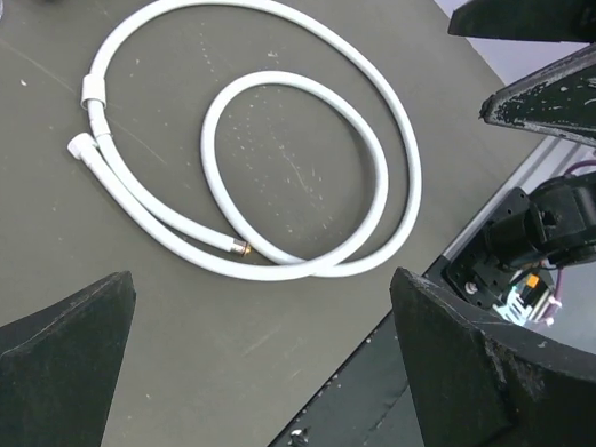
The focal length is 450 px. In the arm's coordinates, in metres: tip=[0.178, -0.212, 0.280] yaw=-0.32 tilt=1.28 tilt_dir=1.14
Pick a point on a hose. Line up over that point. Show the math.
Hose: at (149, 212)
Spot straight below the gripper: (156, 359)
Error right in the image ≈ -0.019 m
Error up in the image ≈ 0.132 m
Image right, in the arm's axes = (cos(yaw), sin(yaw)) = (cos(-0.32), sin(-0.32)) = (0.949, -0.315)
Image up, in the arm's axes = (-sin(yaw), cos(yaw)) = (0.315, 0.949)
Move = error right · image right + error up · image up = -0.019 · (0.949, -0.315) + 0.132 · (0.315, 0.949) = (0.024, 0.131) m
Target = tip + move = (0.178, -0.212) + (0.024, 0.131) = (0.202, -0.081) m
Distance to move = √(0.024² + 0.131²) = 0.133 m
Lined up to begin with (within 0.02 m)? 0.133 ≥ 0.02, so no
